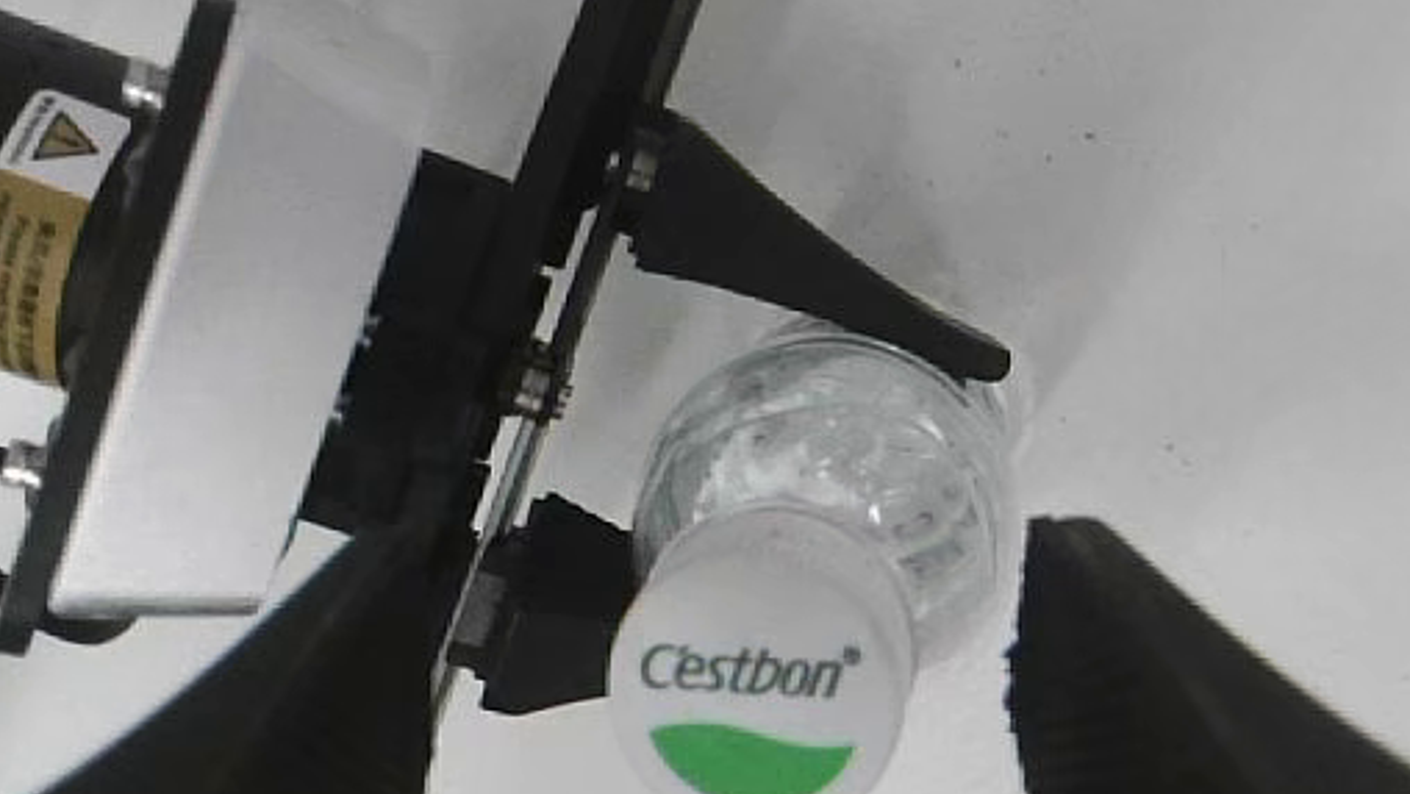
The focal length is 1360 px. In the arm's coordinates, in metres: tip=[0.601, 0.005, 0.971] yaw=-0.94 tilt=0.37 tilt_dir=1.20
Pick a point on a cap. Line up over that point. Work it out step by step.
Cap: pixel (761, 700)
Spot straight below the gripper: (753, 580)
Offset right in the image ≈ 0.001 m
Offset up in the image ≈ -0.012 m
Image right, in the arm's axes = (cos(yaw), sin(yaw)) = (cos(-0.94), sin(-0.94)) = (0.590, -0.808)
Image up, in the arm's axes = (-sin(yaw), cos(yaw)) = (0.808, 0.590)
Move = offset right × image right + offset up × image up = 0.001 × (0.590, -0.808) + (-0.012) × (0.808, 0.590) = (-0.009, -0.008) m
Target = tip + move = (0.601, 0.005) + (-0.009, -0.008) = (0.592, -0.003) m
Distance to move = √((-0.009)² + (-0.008)²) = 0.012 m
Lined up before the move (within 0.02 m)? 0.012 < 0.02, so yes
